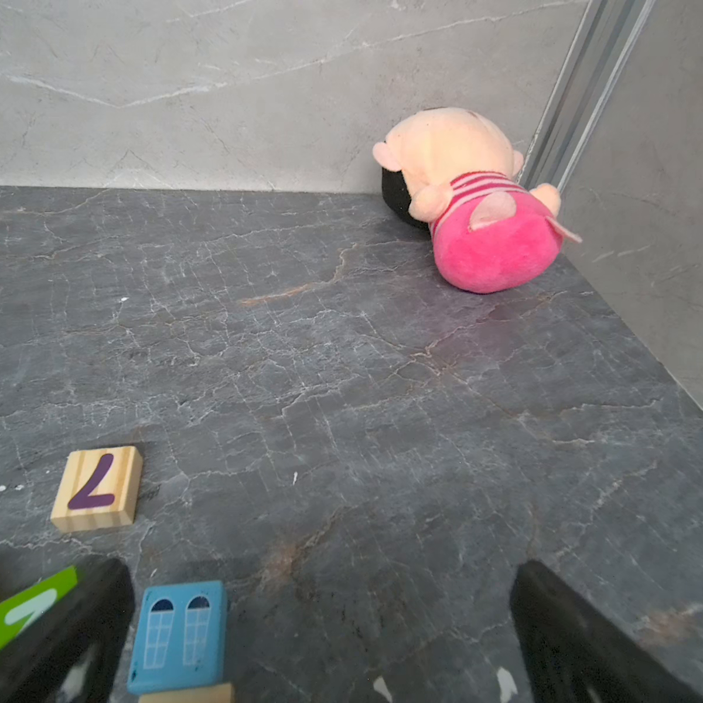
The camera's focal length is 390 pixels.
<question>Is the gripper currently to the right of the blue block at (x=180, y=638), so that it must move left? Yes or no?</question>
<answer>Yes.</answer>
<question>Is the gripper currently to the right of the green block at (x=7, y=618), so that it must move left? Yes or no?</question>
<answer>Yes.</answer>
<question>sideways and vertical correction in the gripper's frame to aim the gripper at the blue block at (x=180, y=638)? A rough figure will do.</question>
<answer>The in-plane displacement from the gripper axis to the blue block at (x=180, y=638) amounts to 5 cm left and 6 cm down.</answer>
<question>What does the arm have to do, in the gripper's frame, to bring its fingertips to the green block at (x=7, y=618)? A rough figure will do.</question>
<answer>It's 12 cm left, 5 cm down and 2 cm forward in the gripper's frame.</answer>
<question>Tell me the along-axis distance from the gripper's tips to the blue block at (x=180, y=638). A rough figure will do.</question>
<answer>That'd be 2 cm.</answer>
